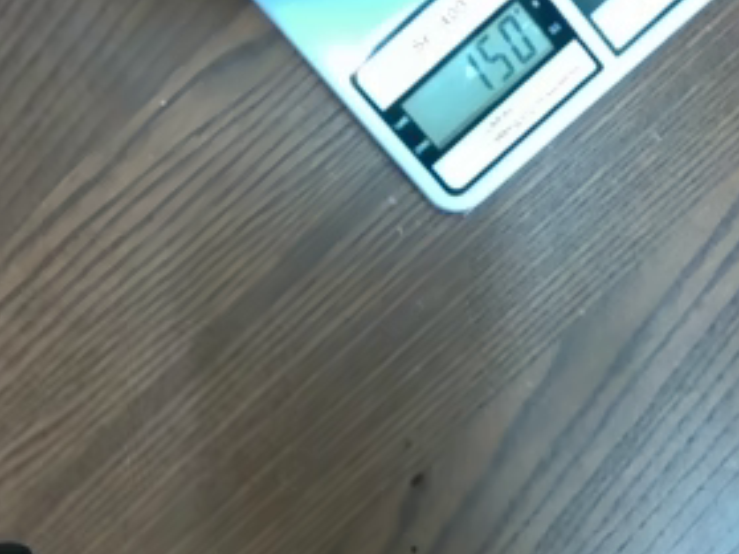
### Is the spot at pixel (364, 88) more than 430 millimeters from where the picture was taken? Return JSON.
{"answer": false}

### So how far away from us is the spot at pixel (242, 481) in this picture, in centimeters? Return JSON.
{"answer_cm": 33}

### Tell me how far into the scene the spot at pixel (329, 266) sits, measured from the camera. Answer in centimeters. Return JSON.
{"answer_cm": 32}

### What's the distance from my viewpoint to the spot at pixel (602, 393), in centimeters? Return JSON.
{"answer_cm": 31}

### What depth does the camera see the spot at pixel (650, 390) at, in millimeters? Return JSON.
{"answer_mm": 312}

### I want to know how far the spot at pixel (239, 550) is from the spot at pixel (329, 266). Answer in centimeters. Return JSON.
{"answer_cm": 11}

